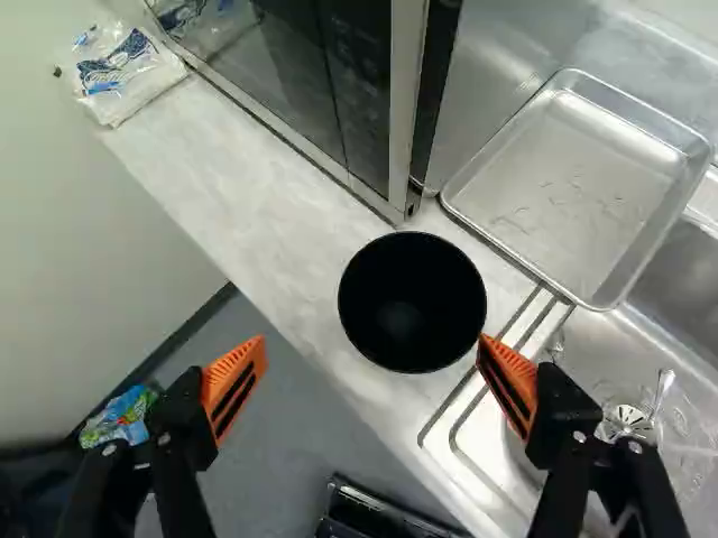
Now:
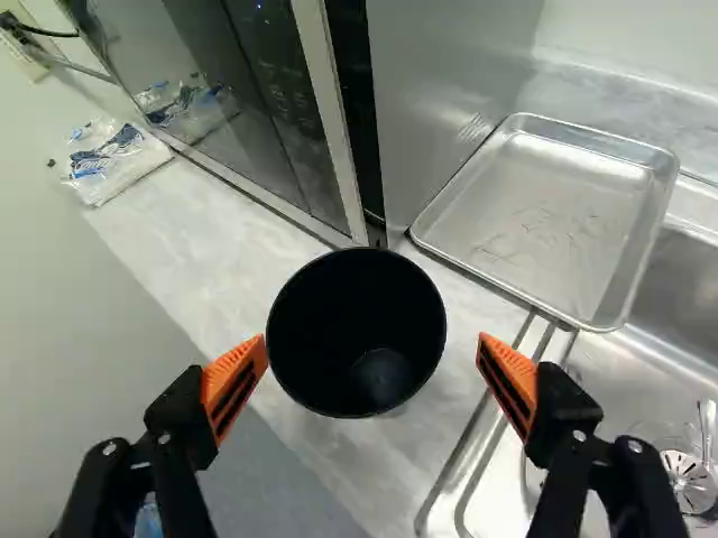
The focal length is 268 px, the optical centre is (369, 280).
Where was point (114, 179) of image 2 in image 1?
[130, 98]
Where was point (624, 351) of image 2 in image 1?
[609, 320]
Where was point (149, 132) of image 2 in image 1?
[162, 42]
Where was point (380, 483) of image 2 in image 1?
[392, 406]
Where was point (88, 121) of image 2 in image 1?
[92, 23]
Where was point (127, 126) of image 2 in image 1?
[135, 31]
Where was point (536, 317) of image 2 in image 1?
[542, 290]
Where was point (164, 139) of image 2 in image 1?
[178, 52]
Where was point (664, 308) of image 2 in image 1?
[656, 289]
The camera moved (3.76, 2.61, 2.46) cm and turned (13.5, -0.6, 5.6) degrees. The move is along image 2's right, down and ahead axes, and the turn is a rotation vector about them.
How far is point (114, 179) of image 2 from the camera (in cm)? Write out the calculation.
Match in image 1: (130, 98)
Lens distortion: too large to triangulate
Estimated depth ≈ 49.1 cm
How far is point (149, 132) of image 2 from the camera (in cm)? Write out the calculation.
Match in image 1: (162, 42)
Lens distortion: too large to triangulate
Estimated depth ≈ 53.8 cm
